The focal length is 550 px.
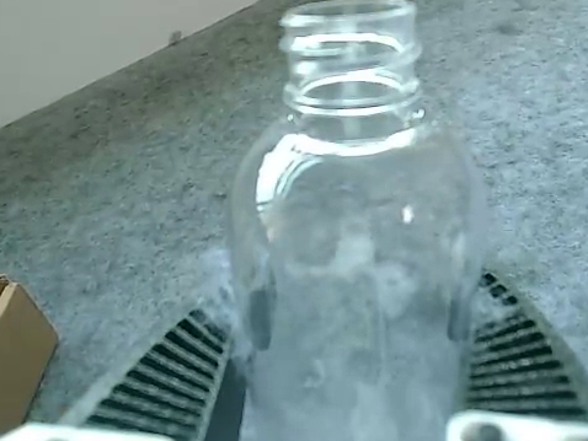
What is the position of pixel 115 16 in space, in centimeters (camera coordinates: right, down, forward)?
(-14.2, -16.2, 43.4)

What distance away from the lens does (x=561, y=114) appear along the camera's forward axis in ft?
1.001

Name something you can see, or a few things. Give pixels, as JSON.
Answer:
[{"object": "clear open-necked bottle", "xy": [356, 267]}]

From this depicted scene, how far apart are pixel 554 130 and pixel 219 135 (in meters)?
0.198

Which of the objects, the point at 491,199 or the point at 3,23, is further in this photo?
the point at 3,23

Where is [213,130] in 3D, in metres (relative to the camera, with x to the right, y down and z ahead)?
(-0.053, -0.059, 0.364)

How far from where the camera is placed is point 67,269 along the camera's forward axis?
0.298 meters

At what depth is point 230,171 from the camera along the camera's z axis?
330mm

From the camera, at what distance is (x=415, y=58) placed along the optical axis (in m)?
0.363

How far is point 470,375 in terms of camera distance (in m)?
0.094

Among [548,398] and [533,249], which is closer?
[548,398]

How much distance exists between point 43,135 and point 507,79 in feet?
1.053

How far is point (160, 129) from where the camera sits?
377 mm

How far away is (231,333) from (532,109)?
0.262m

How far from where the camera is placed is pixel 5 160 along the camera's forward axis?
389mm

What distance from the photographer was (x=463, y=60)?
1.189 feet

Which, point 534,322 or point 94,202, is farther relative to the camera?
point 94,202

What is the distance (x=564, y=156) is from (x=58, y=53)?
362 mm
